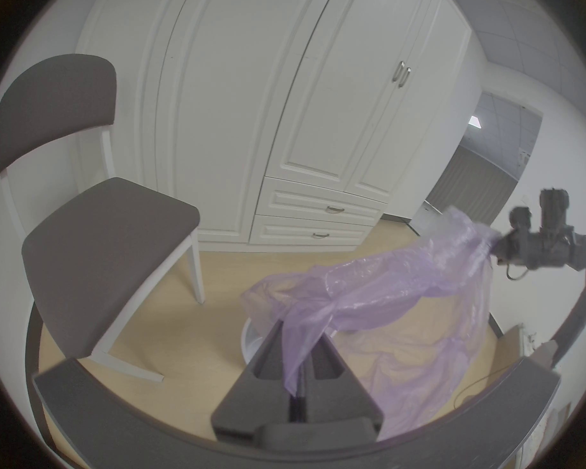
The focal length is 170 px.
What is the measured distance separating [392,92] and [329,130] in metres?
0.34

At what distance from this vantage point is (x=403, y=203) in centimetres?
192.0

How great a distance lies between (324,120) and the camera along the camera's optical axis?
0.52m

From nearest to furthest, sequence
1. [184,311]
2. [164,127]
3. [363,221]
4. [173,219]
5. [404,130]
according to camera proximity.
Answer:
[173,219]
[164,127]
[184,311]
[404,130]
[363,221]

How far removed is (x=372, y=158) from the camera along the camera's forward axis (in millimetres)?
684

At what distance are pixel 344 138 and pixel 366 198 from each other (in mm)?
383

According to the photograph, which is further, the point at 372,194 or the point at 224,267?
the point at 372,194

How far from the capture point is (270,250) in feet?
3.03

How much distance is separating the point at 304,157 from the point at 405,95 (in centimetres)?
55.1

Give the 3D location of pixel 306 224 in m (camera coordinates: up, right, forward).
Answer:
(0.053, 0.068, 0.855)

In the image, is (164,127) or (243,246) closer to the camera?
(164,127)

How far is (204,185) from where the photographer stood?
562 millimetres

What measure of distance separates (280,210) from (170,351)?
0.71 m

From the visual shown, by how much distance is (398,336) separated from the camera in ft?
2.38

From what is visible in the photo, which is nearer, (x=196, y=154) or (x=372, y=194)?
(x=196, y=154)

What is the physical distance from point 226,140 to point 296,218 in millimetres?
465

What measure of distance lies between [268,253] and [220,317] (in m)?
0.44

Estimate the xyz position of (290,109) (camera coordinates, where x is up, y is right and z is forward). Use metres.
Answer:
(0.412, -0.009, 0.467)

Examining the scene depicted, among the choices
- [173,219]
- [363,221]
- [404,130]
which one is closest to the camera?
[173,219]

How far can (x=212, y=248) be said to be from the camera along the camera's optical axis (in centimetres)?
79.0

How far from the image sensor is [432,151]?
1461 millimetres

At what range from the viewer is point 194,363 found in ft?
1.38

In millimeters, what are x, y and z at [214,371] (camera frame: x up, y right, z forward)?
(-460, -264, 426)
